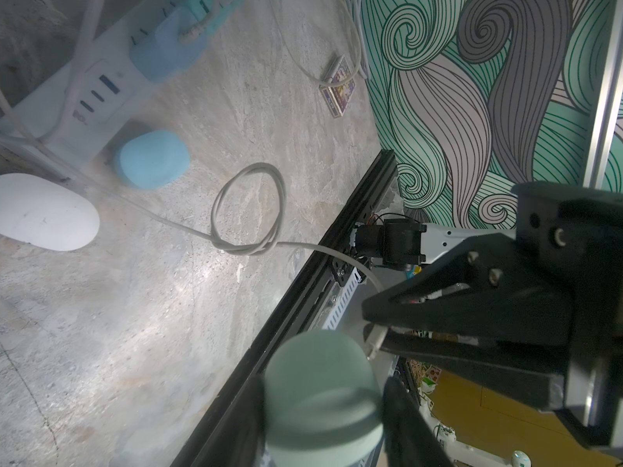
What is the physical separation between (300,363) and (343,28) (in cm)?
58.9

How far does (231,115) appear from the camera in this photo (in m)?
0.32

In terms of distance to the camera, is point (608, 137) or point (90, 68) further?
point (608, 137)

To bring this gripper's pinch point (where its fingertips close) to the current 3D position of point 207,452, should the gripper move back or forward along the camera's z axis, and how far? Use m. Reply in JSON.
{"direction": "back", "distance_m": 0.030}

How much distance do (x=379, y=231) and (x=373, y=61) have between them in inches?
15.62

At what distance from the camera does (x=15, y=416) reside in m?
0.19

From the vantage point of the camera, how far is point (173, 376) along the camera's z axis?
274 mm

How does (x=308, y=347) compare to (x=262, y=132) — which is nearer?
(x=308, y=347)

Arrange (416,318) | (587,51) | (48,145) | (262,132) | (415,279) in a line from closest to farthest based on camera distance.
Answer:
(416,318)
(415,279)
(48,145)
(262,132)
(587,51)

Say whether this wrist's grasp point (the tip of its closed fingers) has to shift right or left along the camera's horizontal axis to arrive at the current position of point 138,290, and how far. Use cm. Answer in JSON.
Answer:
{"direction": "left", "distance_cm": 16.3}

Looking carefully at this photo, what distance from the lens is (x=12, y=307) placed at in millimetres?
188

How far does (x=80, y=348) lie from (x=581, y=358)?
12.43 inches

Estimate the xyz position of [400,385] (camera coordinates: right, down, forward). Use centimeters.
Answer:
(2.9, 4.7, 8.4)

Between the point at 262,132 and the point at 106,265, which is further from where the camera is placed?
the point at 262,132

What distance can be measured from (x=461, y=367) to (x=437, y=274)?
0.143 feet

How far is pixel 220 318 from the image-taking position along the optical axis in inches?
12.36

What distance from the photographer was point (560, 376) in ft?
0.32

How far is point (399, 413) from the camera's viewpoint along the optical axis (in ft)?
0.24

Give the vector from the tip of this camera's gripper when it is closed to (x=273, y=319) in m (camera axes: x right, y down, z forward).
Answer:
(-0.058, 0.064, 0.285)

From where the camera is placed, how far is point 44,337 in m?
0.20

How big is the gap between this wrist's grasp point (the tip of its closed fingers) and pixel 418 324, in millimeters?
53

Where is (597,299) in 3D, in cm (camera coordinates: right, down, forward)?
(10.2, 2.2, 8.9)

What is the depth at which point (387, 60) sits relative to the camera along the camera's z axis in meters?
0.60

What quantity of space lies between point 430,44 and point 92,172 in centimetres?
63.3

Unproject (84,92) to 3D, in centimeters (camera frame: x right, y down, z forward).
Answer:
(-15.9, -9.3, 19.2)

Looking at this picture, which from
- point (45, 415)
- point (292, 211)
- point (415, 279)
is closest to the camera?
point (415, 279)

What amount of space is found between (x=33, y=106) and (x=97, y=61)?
0.05 meters
